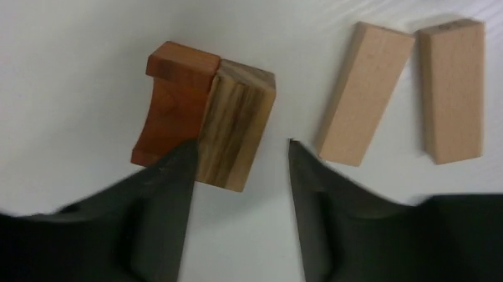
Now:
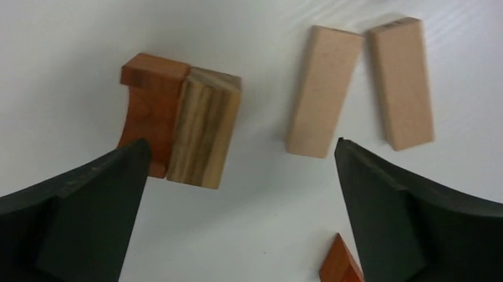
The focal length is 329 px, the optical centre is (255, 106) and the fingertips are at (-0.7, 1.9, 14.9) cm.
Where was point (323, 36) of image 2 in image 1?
[370, 34]
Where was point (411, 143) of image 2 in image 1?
[455, 156]
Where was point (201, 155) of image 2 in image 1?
[228, 155]
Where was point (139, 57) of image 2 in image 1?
[166, 45]
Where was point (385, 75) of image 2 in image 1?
[435, 82]
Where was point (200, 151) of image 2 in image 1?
[226, 151]
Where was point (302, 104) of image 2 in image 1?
[339, 108]
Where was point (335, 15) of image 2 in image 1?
[384, 12]
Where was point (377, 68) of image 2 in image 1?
[426, 74]
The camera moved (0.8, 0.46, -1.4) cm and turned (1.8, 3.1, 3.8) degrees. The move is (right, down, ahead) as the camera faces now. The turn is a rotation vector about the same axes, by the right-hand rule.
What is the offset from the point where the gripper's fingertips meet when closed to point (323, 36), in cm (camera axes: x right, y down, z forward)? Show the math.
Same point in image 1: (370, 34)
Lens distortion: small
With the camera's turn undone = (370, 34) rotated by (-1.8, -3.1, -3.8) degrees = (345, 39)
Shift in x = 345 - 323 = 22 px
Pixels from centre = 345 - 255 = 90 px
Depth = (focal length · move right - pixels from centre · move ahead) / shift = (329 · 0.8 - 90 · (-1.4)) / 22 = (263.2 - (-126)) / 22 = 389.2 / 22 = 17.7 cm
Right of the camera = (x - centre x) · depth / focal length = (323 - 255) · 17.7 / 329 = 3.7 cm
Down from the camera = (y - centre y) · depth / focal length = (36 - 106) · 17.7 / 329 = -3.8 cm
From the fingertips = (right, down, depth) - fingertips = (3.7, -3.8, 17.7) - (-0.7, 1.9, 14.9) = (4.4, -5.7, 2.8) cm
If I closed now, would that point be between the fingertips? no
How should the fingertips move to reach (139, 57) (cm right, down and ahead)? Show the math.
Same point in image 1: (166, 45)
Lens distortion: small
With the camera's turn undone = (166, 45) rotated by (-1.8, -3.1, -3.8) degrees = (144, 61)
Shift in x = 144 - 139 = 5 px, too small to triangulate
Estimated depth ≈ 17.4 cm
Right of the camera = (x - centre x) · depth / focal length = (139 - 255) · 17.4 / 329 = -6.1 cm
Down from the camera = (y - centre y) · depth / focal length = (57 - 106) · 17.4 / 329 = -2.6 cm
From the fingertips = (right, down, depth) - fingertips = (-6.1, -2.6, 17.4) - (-0.7, 1.9, 14.9) = (-5.4, -4.5, 2.5) cm
If I closed now, would that point be between the fingertips? no
